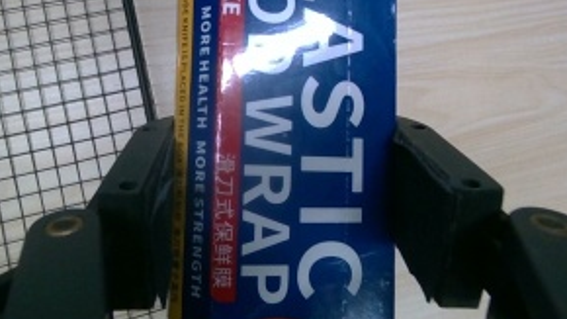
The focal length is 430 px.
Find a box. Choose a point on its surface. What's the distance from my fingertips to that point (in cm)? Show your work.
Where the fingertips would meet: at (272, 149), depth ≈ 11.4 cm
Box: at (284, 282), depth ≈ 8.6 cm
Ahead = object depth − fingertip depth = 8.6 − 11.4 = -2.8 cm
Right of the fingertips ≈ 0.0 cm
Down from the fingertips ≈ 2.5 cm
Total distance = √(ahead² + right² + down²) = √((-2.8)² + 0.0² + 2.5²) = 3.8 cm
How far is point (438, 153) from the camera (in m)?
0.083
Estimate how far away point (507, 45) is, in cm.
30.7
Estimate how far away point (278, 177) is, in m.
0.088
